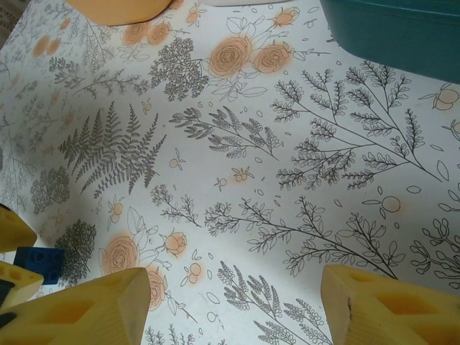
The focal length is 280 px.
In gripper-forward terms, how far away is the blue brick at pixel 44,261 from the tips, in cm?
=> 11.9 centimeters
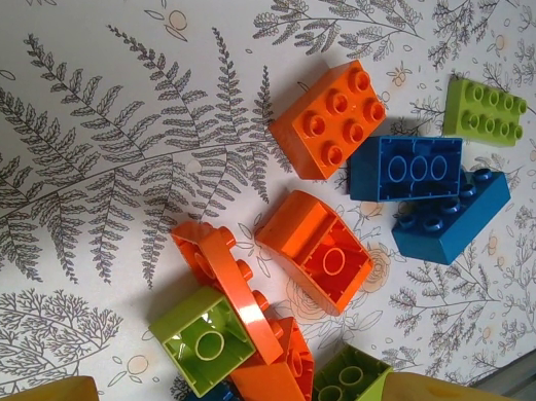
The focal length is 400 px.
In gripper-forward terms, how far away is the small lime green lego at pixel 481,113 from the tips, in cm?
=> 18.5 centimeters
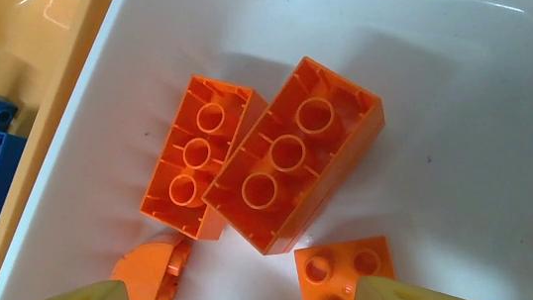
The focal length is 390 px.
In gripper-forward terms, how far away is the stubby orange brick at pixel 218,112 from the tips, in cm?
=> 8.0 centimeters
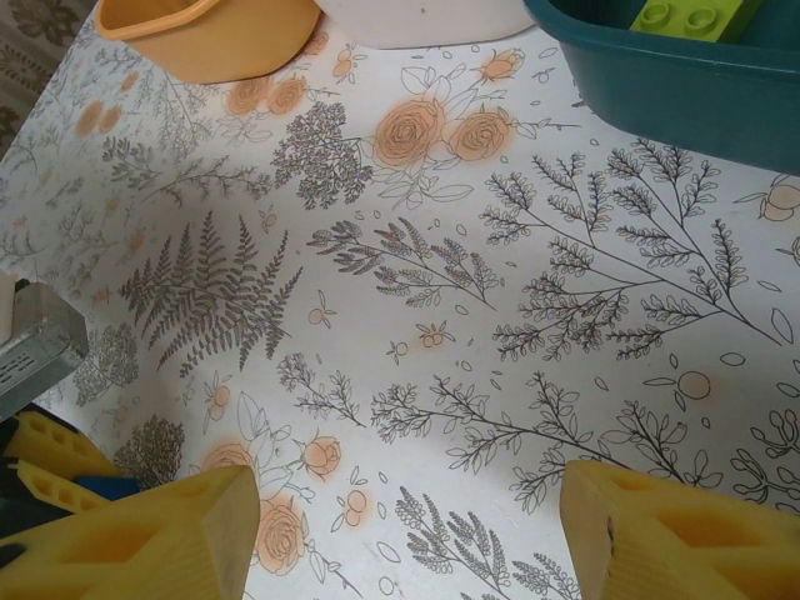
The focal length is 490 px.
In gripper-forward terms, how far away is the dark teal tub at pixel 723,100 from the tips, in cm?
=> 7.2 centimeters
